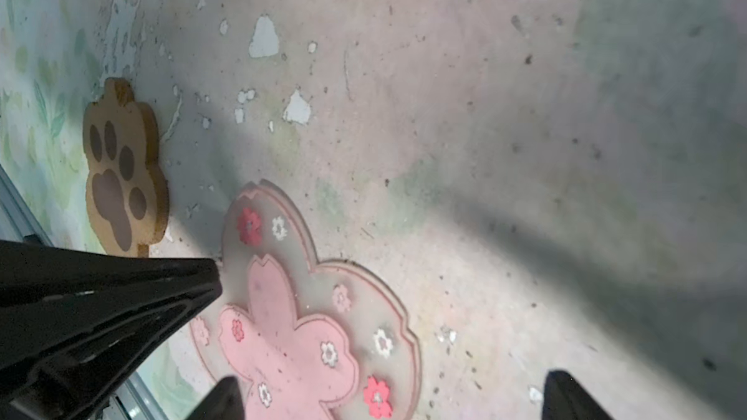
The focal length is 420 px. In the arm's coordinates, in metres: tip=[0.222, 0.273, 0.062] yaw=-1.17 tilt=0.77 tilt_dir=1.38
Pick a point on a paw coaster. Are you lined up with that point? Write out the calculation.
Paw coaster: pixel (123, 172)
Spot straight below the gripper: (482, 317)
Offset right in the image ≈ -0.248 m
Offset up in the image ≈ 0.027 m
Image right, in the arm's axes = (cos(yaw), sin(yaw)) = (cos(-1.17), sin(-1.17)) = (0.390, -0.921)
Image up, in the arm's axes = (-sin(yaw), cos(yaw)) = (0.921, 0.390)
Move = offset right * image right + offset up * image up = -0.248 * (0.390, -0.921) + 0.027 * (0.921, 0.390) = (-0.072, 0.239) m
Goal = tip + move = (0.222, 0.273) + (-0.072, 0.239) = (0.150, 0.512) m
Distance to move = sqrt((-0.072)^2 + 0.239^2) = 0.250 m
Lined up (within 0.02 m)? 0.250 >= 0.02, so no
